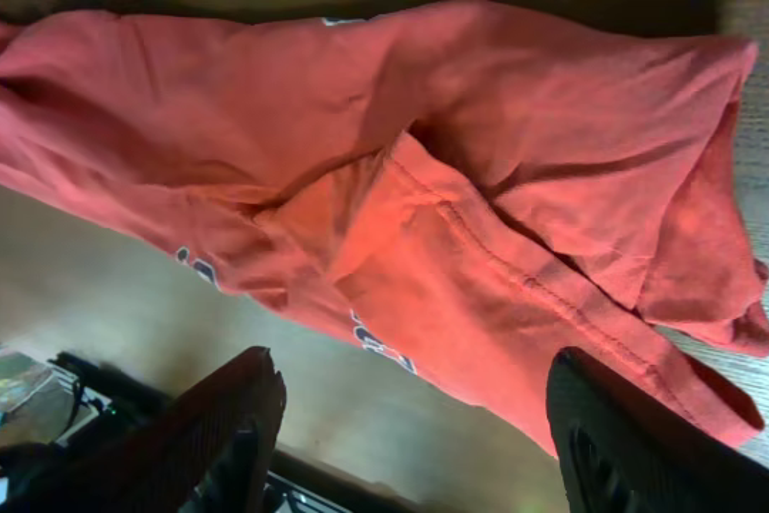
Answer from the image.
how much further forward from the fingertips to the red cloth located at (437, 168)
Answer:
9.2 cm
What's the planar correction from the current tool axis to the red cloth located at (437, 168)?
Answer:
0.8 cm to the right and 3.1 cm up
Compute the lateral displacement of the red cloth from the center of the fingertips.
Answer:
0.8 cm to the right
